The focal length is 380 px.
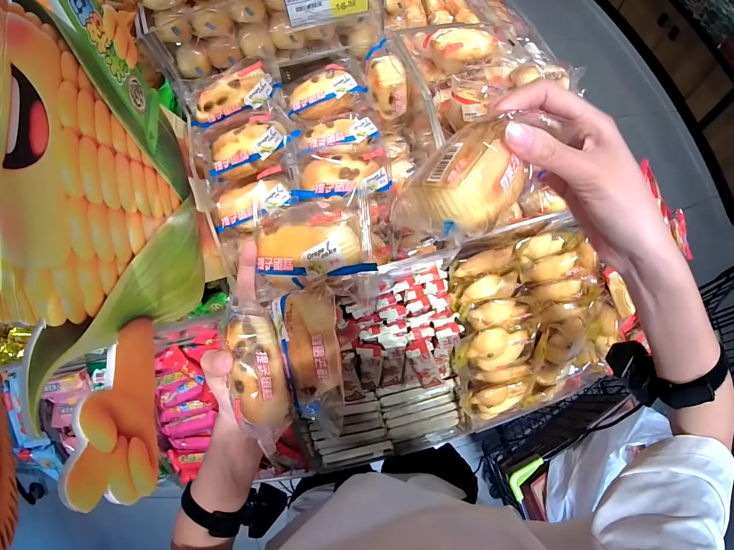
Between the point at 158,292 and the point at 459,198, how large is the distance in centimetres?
18.6

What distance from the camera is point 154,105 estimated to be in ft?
0.833

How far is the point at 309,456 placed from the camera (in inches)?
19.56

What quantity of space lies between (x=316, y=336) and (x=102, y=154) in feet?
0.559

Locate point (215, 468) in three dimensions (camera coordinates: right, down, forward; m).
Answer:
(-0.133, 0.177, 0.291)

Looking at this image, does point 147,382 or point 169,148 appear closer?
point 147,382

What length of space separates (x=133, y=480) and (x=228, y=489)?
0.622ft

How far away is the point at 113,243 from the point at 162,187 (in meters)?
0.098

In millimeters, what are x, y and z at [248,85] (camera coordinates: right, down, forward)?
(-107, -176, 305)

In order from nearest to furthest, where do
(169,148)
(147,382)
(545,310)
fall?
1. (147,382)
2. (169,148)
3. (545,310)

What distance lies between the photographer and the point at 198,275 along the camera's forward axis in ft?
0.953

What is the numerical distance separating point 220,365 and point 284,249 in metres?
0.086

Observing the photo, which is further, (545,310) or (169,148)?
(545,310)

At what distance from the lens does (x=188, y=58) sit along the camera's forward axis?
1.013ft

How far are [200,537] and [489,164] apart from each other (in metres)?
0.391

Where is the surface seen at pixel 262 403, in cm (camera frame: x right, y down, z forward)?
(-6.4, 8.1, 22.2)

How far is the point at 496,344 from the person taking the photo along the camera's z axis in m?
0.432

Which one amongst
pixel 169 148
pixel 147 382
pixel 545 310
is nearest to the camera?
pixel 147 382

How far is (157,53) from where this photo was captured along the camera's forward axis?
28.0 centimetres

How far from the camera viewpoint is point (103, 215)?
0.165 metres

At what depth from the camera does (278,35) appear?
1.061 feet

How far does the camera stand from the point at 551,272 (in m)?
0.438
